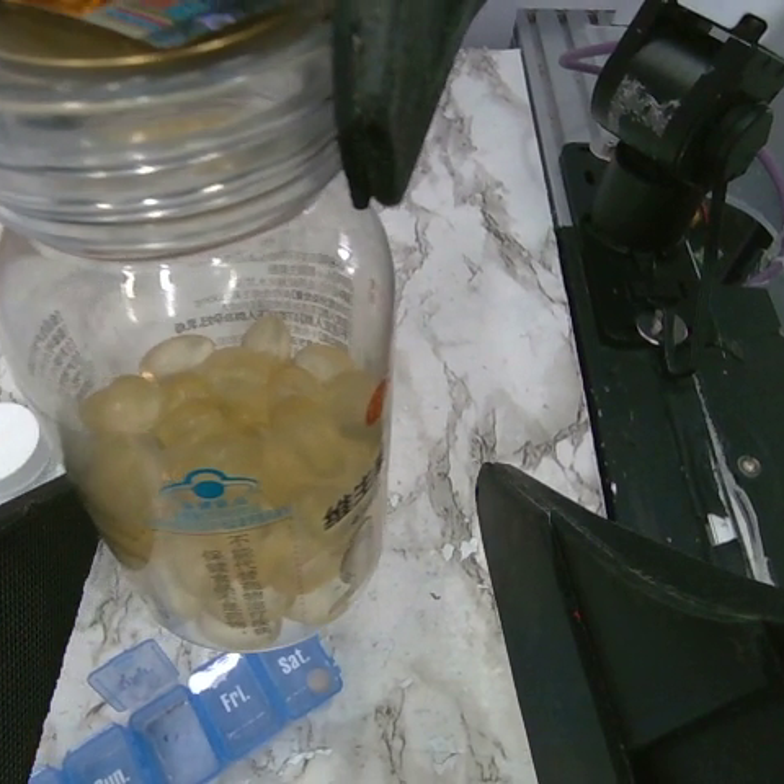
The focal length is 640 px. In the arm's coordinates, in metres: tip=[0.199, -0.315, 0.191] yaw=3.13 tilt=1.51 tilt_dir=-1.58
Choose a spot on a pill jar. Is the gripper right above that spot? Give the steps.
Pill jar: at (193, 285)
Going straight down, the gripper lands at: (317, 657)
Error right in the picture ≈ -0.003 m
Error up in the picture ≈ -0.028 m (measured parallel to the ground, though from here the point appears above the landing spot)
Picture right, in the arm's axes = (cos(yaw), sin(yaw)) = (cos(3.13), sin(3.13)) = (-1.000, 0.012)
Picture up, in the arm's axes = (-sin(yaw), cos(yaw)) = (-0.012, -1.000)
Move = error right * picture right + error up * picture up = -0.003 * (-1.000, 0.012) + (-0.028) * (-0.012, -1.000) = (0.003, 0.028) m
Goal = tip + move = (0.199, -0.315) + (0.003, 0.028) = (0.202, -0.287) m
Length of the move = sqrt(0.003^2 + 0.028^2) = 0.028 m
Lined up (within 0.02 m)? 0.028 >= 0.02, so no
